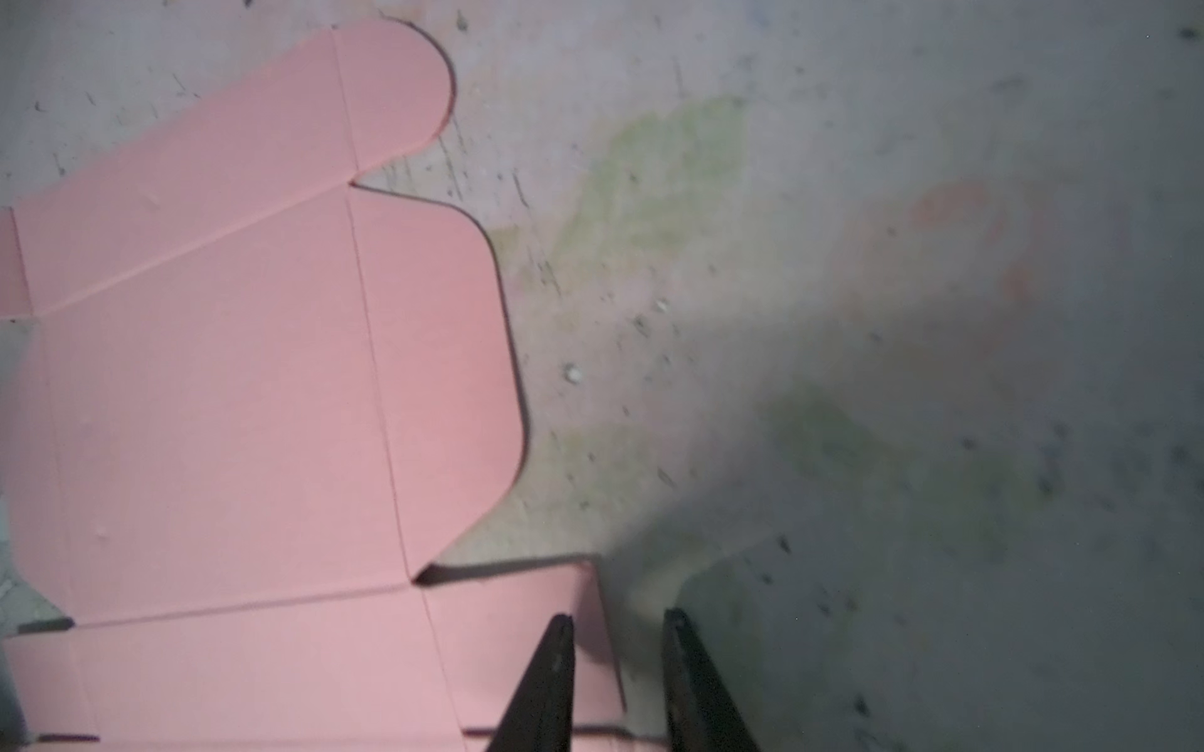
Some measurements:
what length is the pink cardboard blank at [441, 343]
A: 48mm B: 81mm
B: 81mm
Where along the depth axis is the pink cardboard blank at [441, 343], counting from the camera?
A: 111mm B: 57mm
A: 111mm
